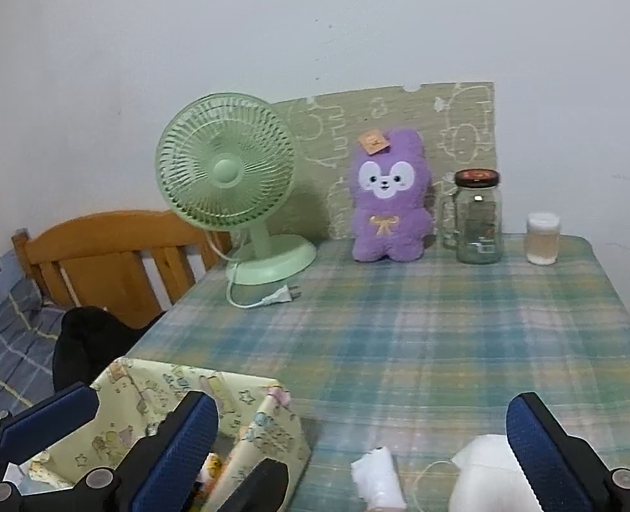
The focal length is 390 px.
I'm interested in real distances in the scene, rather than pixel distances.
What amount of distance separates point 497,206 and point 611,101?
0.31 metres

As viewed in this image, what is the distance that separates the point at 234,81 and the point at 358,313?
503 millimetres

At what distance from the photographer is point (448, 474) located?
279mm

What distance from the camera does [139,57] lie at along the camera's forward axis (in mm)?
734

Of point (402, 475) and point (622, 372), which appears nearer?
point (402, 475)

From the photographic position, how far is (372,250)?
2.128ft

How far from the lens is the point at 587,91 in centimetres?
50.7

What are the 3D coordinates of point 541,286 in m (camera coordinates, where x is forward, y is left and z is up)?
(0.493, -0.321, -0.039)

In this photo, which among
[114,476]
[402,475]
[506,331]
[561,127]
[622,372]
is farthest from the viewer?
[561,127]

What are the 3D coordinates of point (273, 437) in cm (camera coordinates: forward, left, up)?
(26.8, 3.4, -13.3)

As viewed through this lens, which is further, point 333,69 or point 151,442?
point 333,69

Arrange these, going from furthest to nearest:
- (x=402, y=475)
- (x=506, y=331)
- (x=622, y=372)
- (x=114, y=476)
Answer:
(x=506, y=331), (x=622, y=372), (x=402, y=475), (x=114, y=476)

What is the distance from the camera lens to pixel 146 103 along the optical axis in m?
0.78

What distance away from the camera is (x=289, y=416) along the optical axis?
0.971 ft

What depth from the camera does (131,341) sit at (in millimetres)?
980

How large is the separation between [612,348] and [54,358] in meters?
1.15

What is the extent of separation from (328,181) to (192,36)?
41.8 cm

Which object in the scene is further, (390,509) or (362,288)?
(362,288)

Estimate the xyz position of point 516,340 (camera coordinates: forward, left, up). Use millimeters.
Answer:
(409, -234, -96)

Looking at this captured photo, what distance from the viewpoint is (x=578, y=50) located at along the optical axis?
0.48 m

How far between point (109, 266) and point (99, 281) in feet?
0.31

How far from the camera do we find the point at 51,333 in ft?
3.18

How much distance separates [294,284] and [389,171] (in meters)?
0.24
